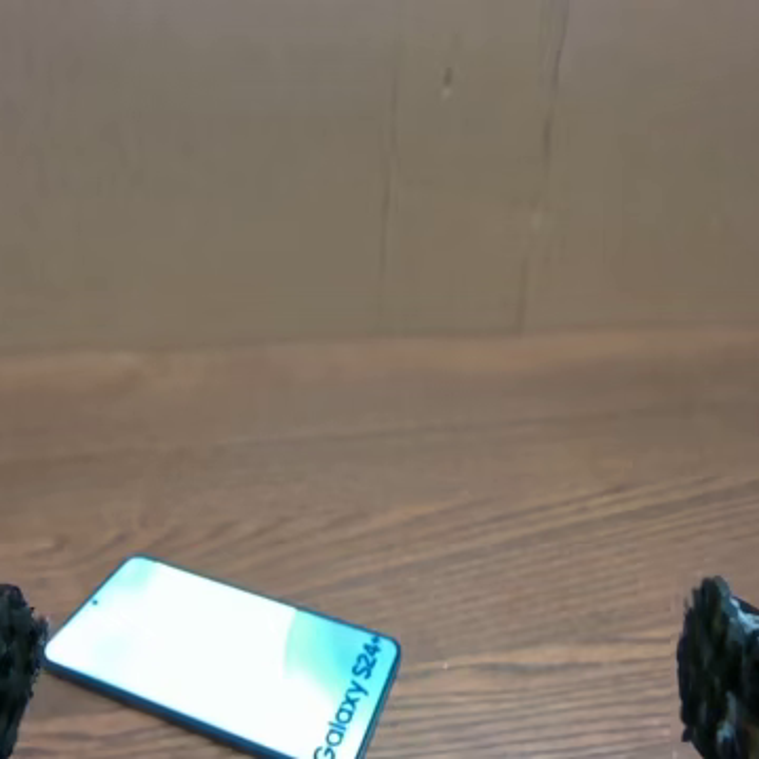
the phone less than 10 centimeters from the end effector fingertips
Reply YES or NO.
NO
